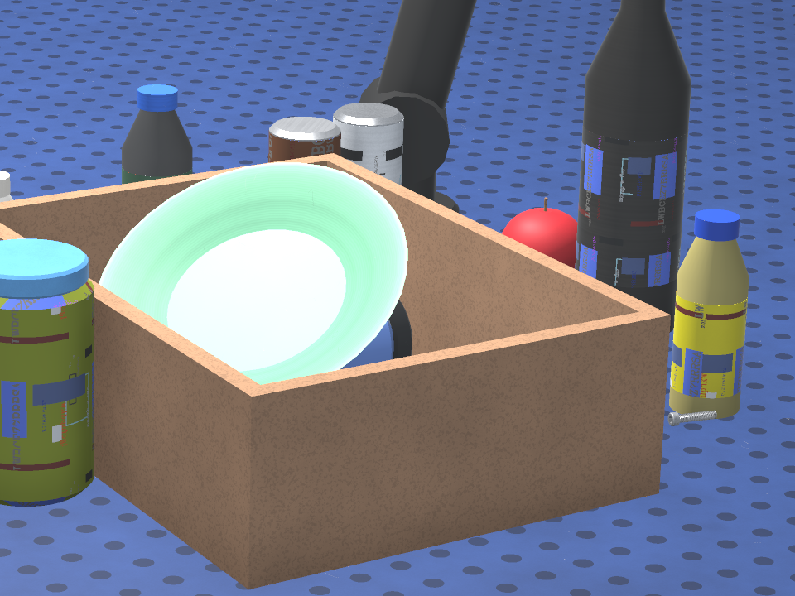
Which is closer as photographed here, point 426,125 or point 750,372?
point 750,372

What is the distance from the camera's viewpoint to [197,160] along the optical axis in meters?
2.520

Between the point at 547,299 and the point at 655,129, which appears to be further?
the point at 655,129

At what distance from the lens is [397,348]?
6.480 ft

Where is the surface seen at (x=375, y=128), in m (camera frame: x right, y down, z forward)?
(-0.016, -0.126, 2.163)

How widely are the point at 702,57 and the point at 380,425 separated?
128.9cm

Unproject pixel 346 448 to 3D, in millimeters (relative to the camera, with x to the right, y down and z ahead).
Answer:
(-30, 88, 1701)

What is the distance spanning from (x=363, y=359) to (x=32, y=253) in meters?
0.273

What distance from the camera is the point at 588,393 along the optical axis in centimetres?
179.1

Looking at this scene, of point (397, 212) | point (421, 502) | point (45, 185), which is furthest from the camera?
point (45, 185)

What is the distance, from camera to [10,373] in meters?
1.761

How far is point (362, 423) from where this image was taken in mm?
1702

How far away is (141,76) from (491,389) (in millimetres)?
1108

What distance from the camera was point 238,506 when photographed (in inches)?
66.42

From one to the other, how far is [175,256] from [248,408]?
0.332m

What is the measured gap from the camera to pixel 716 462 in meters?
1.901

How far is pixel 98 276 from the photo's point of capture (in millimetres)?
2029
